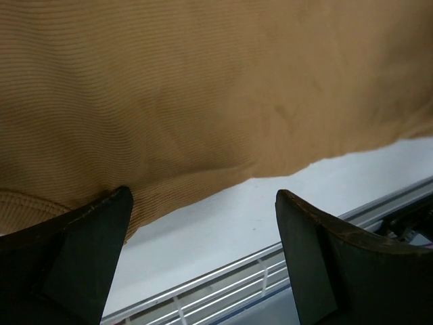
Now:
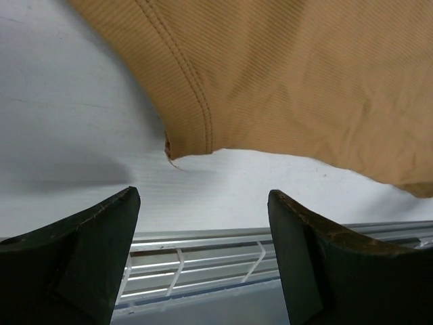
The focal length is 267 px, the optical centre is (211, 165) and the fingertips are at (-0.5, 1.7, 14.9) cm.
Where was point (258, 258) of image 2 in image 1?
[264, 275]
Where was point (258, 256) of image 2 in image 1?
[263, 274]
